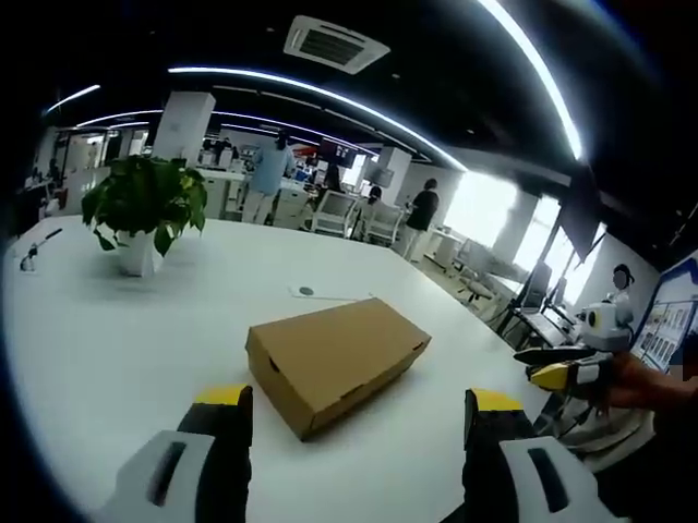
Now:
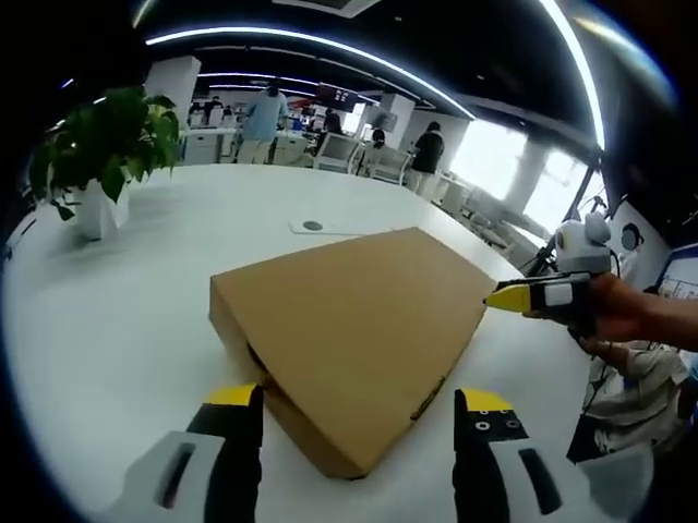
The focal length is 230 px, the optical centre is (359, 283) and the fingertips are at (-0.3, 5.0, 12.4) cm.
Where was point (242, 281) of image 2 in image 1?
[271, 333]
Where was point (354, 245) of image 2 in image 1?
[335, 313]
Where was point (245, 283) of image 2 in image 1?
[273, 335]
